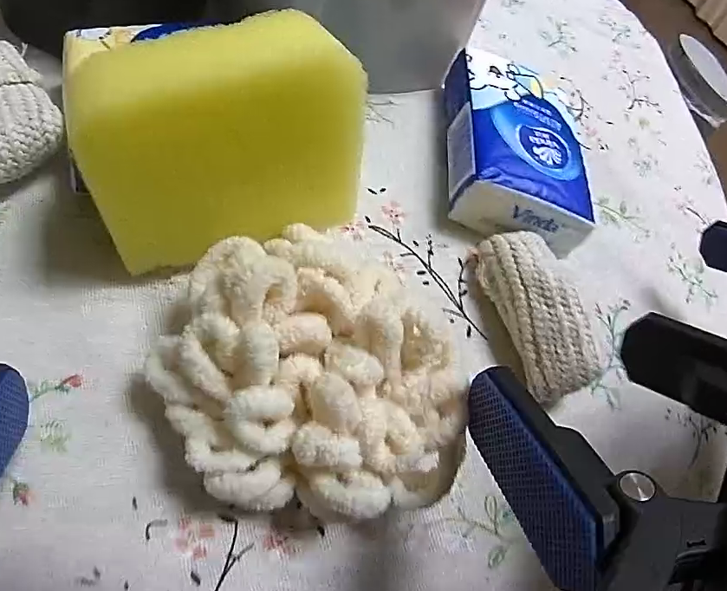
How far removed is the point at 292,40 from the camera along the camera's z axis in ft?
0.335

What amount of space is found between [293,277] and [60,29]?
0.127 m

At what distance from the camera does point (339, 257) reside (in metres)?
0.120

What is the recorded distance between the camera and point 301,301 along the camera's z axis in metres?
0.117

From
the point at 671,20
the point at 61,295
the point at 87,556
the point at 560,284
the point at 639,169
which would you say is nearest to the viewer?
the point at 87,556

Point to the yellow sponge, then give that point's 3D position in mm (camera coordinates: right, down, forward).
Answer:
[219,129], at (-29, -34, 102)

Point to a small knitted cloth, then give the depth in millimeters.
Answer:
(0,113), 115 millimeters

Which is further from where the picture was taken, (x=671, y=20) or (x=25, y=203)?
(x=671, y=20)

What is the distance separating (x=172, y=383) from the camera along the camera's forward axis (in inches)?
4.26

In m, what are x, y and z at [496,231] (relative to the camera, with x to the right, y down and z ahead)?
(0.047, -0.021, 0.183)

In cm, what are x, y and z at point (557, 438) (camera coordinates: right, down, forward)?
(3.7, 2.7, 9.3)

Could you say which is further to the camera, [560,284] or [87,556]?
[560,284]

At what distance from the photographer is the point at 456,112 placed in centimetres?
19.5

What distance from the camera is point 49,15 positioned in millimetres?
141

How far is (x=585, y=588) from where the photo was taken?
71 mm

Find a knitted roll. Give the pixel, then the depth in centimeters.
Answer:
[535, 315], 15.5 centimeters

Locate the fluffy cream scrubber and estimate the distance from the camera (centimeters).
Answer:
[306, 380], 11.1 centimeters

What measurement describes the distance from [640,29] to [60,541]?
18.24 inches

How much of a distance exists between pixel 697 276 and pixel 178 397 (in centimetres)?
24.6

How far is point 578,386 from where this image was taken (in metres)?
0.153

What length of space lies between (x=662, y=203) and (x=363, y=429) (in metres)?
0.222
